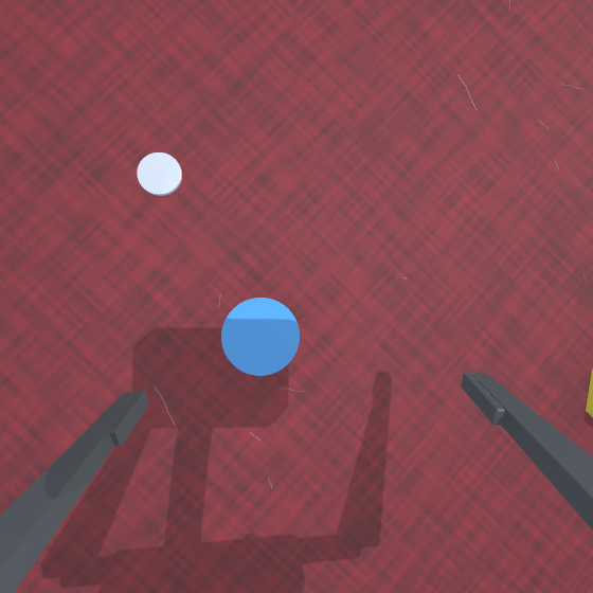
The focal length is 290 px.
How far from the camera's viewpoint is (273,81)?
0.483 ft

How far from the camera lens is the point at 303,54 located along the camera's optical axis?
0.15 meters

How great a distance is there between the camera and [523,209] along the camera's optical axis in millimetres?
155

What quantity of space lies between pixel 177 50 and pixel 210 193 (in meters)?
0.07

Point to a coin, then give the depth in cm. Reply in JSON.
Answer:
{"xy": [159, 174], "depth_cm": 13.9}

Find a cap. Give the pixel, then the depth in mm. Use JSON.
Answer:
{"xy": [261, 336], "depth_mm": 113}

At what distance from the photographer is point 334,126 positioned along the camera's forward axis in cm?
14.9

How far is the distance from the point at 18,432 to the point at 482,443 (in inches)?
8.80

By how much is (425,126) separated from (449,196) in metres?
0.04

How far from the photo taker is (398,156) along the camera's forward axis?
5.93 inches

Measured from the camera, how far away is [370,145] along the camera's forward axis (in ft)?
0.49

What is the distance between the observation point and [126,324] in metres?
0.14

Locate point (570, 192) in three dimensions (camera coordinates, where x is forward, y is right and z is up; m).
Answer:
(0.157, 0.148, 0.056)

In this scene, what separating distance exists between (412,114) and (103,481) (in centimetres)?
23.6

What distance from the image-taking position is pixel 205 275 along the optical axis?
141 millimetres

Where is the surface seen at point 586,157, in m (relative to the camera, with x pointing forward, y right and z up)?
(0.158, 0.158, 0.076)
